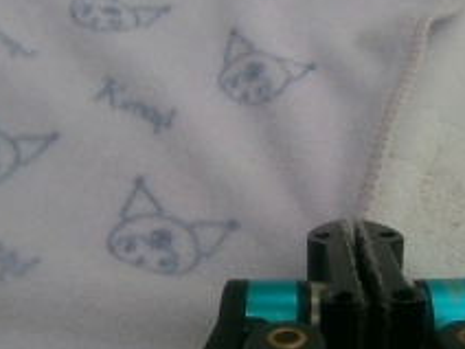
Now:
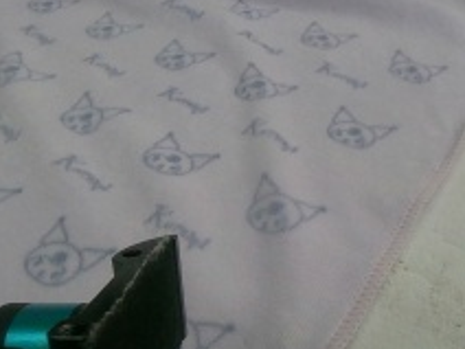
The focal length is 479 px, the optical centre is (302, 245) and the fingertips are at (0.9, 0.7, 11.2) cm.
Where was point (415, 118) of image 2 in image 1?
out of view
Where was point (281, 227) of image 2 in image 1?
[265, 94]
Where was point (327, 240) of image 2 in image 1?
[323, 102]
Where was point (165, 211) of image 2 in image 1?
[117, 86]
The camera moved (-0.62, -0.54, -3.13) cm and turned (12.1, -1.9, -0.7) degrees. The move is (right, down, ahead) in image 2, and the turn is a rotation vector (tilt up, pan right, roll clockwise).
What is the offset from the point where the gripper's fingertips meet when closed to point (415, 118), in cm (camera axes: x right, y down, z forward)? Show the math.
Match in image 1: out of view, so can't triangulate
Estimated depth ≈ 21.8 cm
Right of the camera = (x − centre x) × depth / focal length = (415 − 302) × 21.8 / 479 = 5.1 cm
Down from the camera = (y − centre y) × depth / focal length = (118 − 245) × 21.8 / 479 = -5.8 cm
From the fingertips = (right, down, depth) − fingertips = (5.1, -5.8, 21.8) − (0.9, 0.7, 11.2) = (4.2, -6.5, 10.6) cm
Between the fingers? no
